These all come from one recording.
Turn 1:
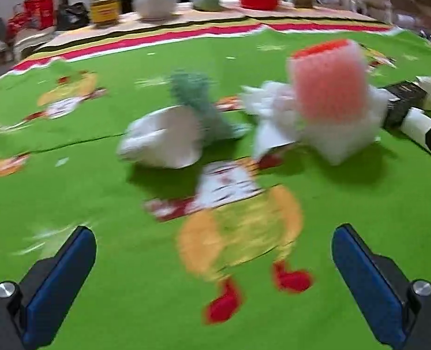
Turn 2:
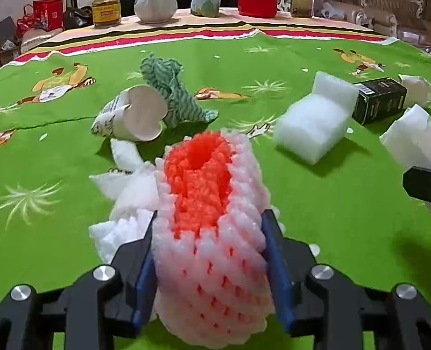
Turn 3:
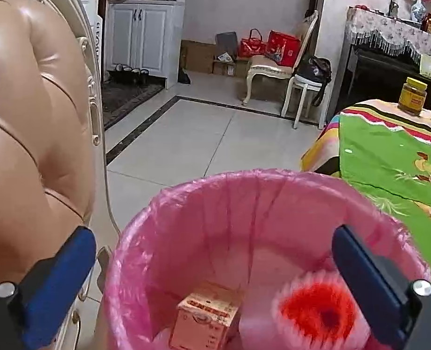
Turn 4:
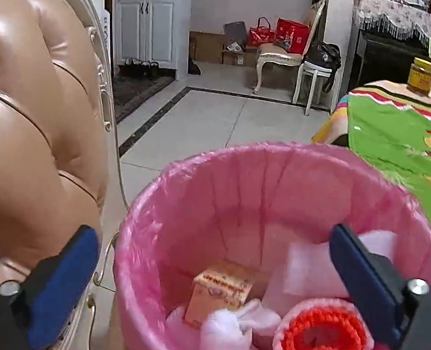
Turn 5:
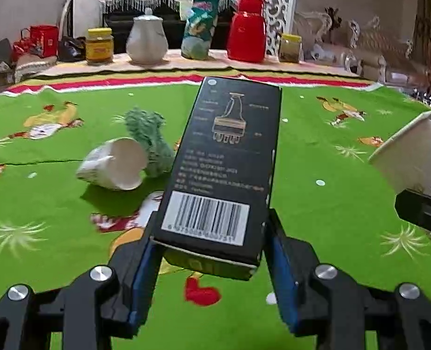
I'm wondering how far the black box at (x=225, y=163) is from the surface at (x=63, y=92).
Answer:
574 millimeters
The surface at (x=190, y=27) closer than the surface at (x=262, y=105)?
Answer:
no
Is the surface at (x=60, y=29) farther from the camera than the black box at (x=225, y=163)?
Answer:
yes
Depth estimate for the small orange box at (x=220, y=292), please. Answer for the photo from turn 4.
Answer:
254 millimeters
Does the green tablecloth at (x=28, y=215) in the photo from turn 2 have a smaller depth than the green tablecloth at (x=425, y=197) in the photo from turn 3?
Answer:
yes
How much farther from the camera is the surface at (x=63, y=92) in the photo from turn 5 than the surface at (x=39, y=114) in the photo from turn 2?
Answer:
224 millimeters
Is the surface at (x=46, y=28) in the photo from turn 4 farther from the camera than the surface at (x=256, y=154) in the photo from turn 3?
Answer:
no
